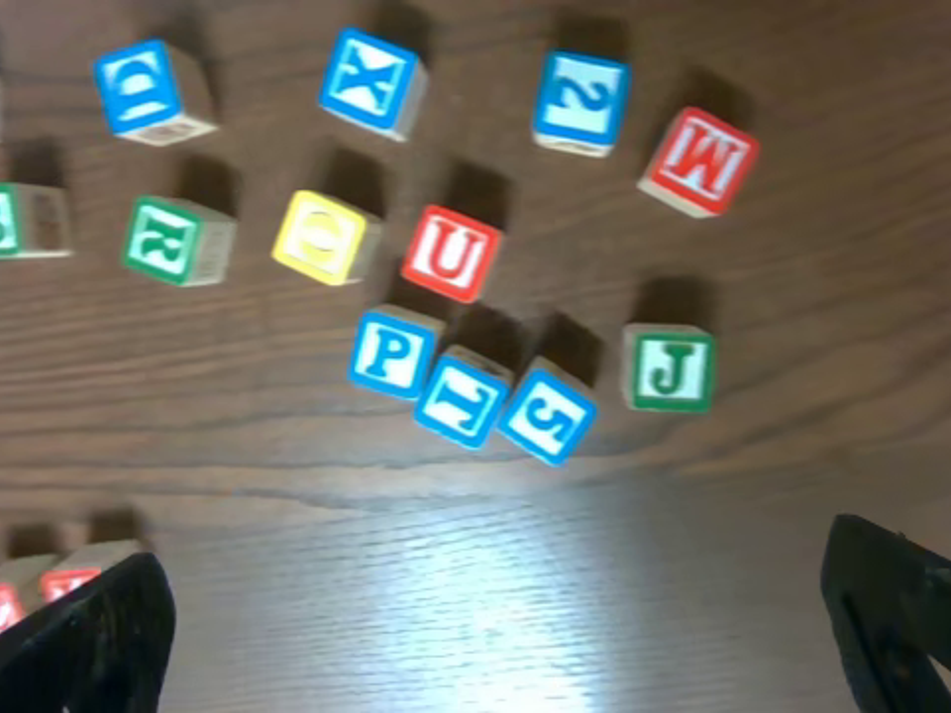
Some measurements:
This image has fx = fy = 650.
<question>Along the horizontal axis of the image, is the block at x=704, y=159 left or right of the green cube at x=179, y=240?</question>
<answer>right</answer>
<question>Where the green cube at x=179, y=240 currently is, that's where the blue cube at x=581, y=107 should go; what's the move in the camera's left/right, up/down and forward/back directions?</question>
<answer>6 inches to the left, then 2 inches down, then 1 inch forward</answer>
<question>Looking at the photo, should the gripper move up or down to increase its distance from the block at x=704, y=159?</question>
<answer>down</answer>
